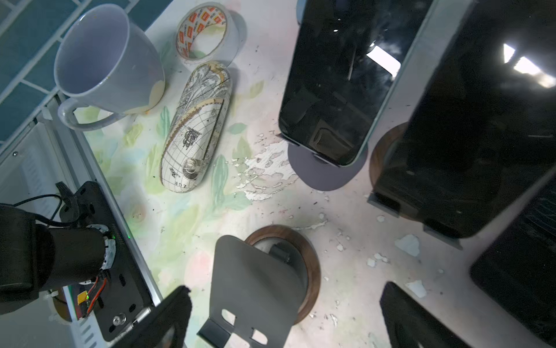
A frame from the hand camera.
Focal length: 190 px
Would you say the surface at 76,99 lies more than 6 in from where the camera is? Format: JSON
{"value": true}
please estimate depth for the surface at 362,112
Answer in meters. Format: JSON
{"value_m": 0.125}
